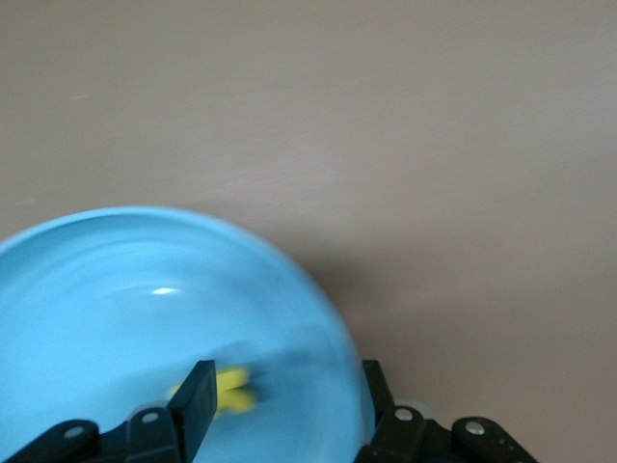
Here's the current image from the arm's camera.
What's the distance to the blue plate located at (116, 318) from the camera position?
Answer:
~17.8 cm
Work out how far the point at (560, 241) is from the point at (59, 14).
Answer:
~28.7 cm
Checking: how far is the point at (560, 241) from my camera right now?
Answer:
~20.8 cm
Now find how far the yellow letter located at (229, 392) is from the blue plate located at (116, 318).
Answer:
~6.5 cm
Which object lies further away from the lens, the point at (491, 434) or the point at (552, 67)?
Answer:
the point at (552, 67)
